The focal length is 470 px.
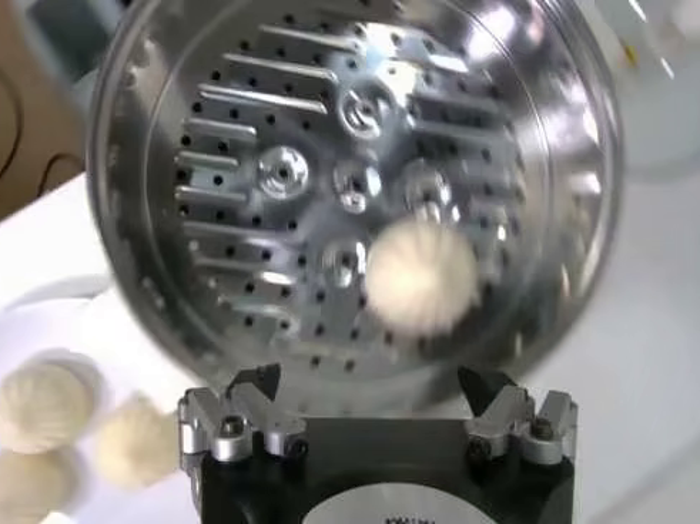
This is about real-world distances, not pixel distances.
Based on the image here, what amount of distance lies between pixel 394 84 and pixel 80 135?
3.660ft

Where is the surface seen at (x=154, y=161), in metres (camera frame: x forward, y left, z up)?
(0.306, 0.129, 0.066)

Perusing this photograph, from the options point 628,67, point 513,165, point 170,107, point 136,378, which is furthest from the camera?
point 628,67

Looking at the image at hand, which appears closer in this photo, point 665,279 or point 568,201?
point 568,201

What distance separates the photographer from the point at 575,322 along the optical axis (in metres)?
0.266

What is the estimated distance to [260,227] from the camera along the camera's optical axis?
1.046 ft

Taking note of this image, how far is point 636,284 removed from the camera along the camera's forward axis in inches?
19.79

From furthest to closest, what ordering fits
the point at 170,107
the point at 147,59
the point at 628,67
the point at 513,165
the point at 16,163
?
the point at 16,163
the point at 628,67
the point at 513,165
the point at 170,107
the point at 147,59

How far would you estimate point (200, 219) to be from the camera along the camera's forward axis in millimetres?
314

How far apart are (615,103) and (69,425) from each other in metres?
0.489

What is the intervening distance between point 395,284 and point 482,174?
107 millimetres

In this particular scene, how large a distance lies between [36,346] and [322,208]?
1.024 feet

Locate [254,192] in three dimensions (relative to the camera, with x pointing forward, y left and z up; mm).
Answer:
(317, 65, 47)

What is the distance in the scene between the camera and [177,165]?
0.310 m

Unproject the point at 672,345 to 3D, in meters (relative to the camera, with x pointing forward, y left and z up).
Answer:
(0.508, -0.354, -0.091)

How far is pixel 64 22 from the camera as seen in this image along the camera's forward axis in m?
0.916

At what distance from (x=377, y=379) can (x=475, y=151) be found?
0.574ft

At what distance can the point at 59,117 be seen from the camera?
115.6 cm

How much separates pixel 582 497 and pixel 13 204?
1336 millimetres

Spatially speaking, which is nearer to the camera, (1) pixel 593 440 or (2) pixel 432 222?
(2) pixel 432 222

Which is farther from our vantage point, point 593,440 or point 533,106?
point 593,440

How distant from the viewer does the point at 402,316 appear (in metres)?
0.297

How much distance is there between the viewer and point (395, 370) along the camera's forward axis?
331mm
